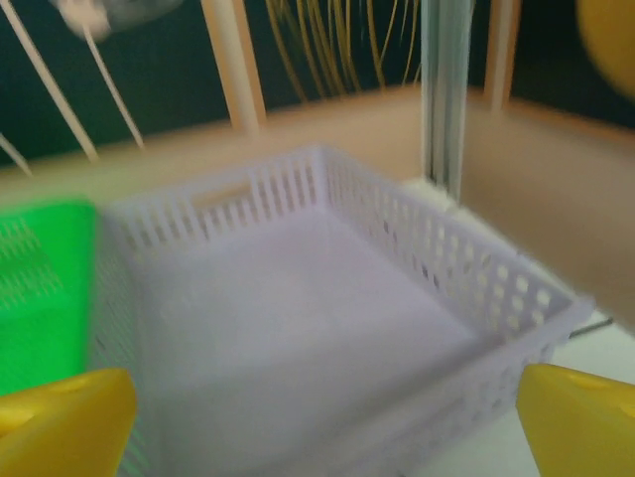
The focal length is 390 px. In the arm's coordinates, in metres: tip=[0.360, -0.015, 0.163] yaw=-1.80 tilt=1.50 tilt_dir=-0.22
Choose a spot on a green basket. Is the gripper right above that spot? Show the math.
Green basket: pixel (41, 288)
Spot straight below the gripper: below the image
Offset right in the image ≈ -0.307 m
Offset up in the image ≈ 0.254 m
Image right, in the arm's axes = (cos(yaw), sin(yaw)) = (cos(-1.80), sin(-1.80)) = (-0.227, -0.974)
Image up, in the arm's axes = (-sin(yaw), cos(yaw)) = (0.974, -0.227)
Move = offset right * image right + offset up * image up = -0.307 * (-0.227, -0.974) + 0.254 * (0.974, -0.227) = (0.317, 0.241) m
Target = tip + move = (0.360, -0.015) + (0.317, 0.241) = (0.677, 0.226) m
Length of the move = sqrt(0.317^2 + 0.241^2) = 0.398 m
Lined up (within 0.02 m)? 0.398 >= 0.02, so no
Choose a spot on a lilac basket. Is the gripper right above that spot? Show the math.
Lilac basket: pixel (298, 298)
Spot straight below the gripper: below the image
Offset right in the image ≈ -0.042 m
Offset up in the image ≈ 0.217 m
Image right, in the arm's axes = (cos(yaw), sin(yaw)) = (cos(-1.80), sin(-1.80)) = (-0.227, -0.974)
Image up, in the arm's axes = (-sin(yaw), cos(yaw)) = (0.974, -0.227)
Move = offset right * image right + offset up * image up = -0.042 * (-0.227, -0.974) + 0.217 * (0.974, -0.227) = (0.221, -0.008) m
Target = tip + move = (0.360, -0.015) + (0.221, -0.008) = (0.581, -0.023) m
Length of the move = sqrt(0.221^2 + (-0.008)^2) = 0.221 m
Lined up (within 0.02 m)? 0.221 >= 0.02, so no
